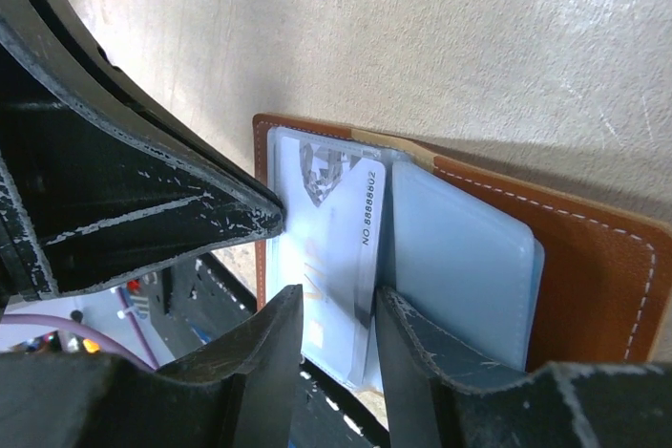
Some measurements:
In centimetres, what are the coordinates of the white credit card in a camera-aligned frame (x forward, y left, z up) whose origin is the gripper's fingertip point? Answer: (-0.3, 0.4, 4.5)
